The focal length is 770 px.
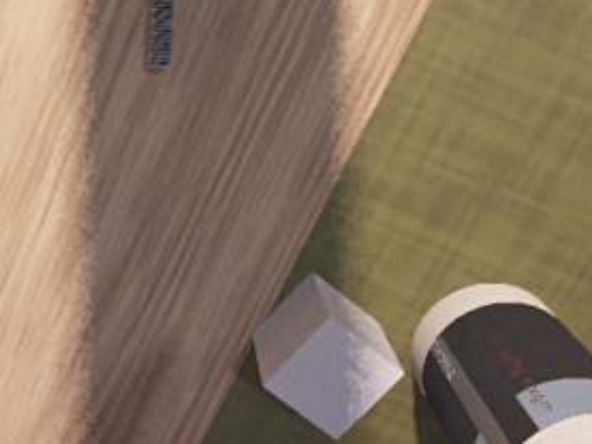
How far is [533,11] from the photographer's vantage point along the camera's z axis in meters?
0.285

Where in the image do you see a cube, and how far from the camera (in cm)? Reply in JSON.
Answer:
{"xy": [325, 357], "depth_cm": 28.4}

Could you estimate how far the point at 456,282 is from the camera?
322 millimetres

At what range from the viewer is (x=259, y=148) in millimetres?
289

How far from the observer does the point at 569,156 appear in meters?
0.308
